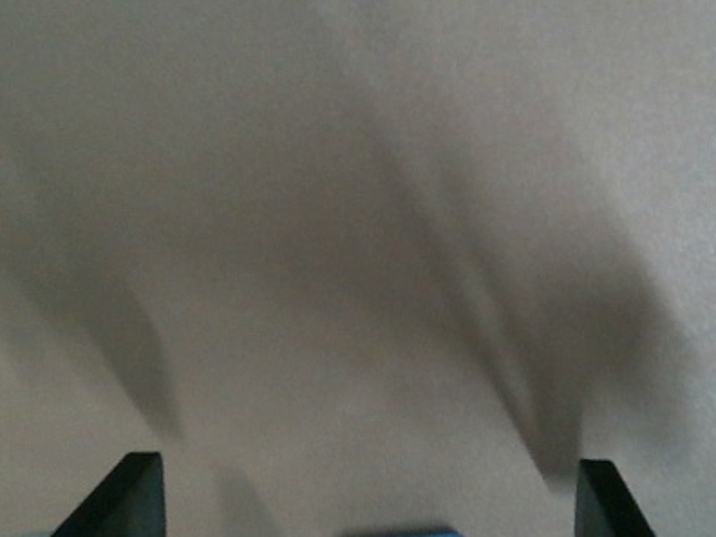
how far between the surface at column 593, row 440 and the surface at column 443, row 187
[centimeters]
6.4 cm

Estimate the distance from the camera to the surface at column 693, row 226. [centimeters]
13.3 cm

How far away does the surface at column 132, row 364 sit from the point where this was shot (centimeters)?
17.5 cm

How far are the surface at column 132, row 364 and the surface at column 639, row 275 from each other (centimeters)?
11.9 cm

